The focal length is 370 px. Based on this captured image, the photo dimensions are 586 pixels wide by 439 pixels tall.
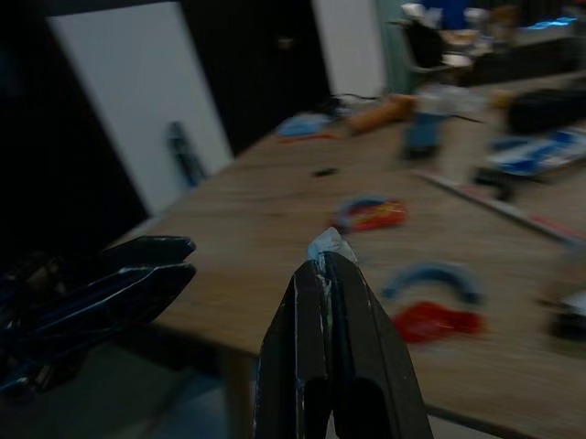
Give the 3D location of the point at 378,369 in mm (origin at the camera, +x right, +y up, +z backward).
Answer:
(15, -28, -67)

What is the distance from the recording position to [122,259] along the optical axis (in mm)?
166

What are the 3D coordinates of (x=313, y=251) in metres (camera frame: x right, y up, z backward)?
(0.006, -0.012, -0.120)

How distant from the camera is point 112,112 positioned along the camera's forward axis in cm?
78.4

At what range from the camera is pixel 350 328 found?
7.4 centimetres

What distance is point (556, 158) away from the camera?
0.355m

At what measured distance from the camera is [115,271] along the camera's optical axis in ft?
0.543

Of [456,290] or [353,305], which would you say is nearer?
[353,305]

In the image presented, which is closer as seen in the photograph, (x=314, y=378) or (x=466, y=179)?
(x=314, y=378)

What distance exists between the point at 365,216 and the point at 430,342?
0.159 metres

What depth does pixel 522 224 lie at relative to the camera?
306 millimetres

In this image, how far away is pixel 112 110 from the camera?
2.572ft

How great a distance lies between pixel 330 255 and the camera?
0.345 ft

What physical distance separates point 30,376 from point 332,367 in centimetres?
14.4

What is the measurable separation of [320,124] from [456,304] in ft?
1.851

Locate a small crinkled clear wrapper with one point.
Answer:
(328, 243)

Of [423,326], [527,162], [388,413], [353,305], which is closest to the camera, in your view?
[388,413]

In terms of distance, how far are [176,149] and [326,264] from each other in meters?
0.901
